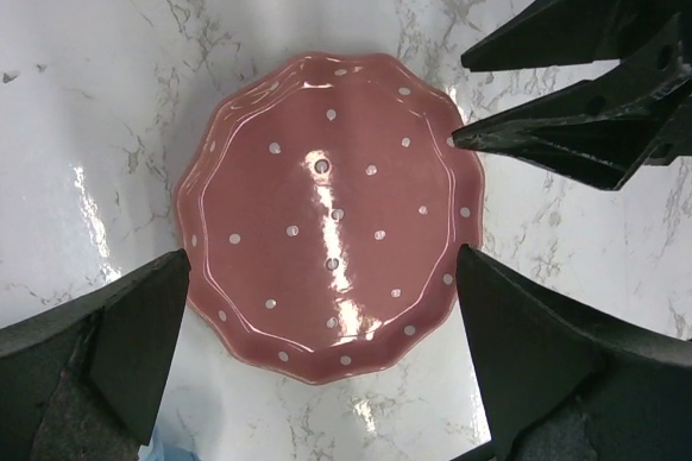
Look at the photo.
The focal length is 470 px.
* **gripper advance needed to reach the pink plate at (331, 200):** 100 millimeters
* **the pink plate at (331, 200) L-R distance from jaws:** Right: 5 millimeters
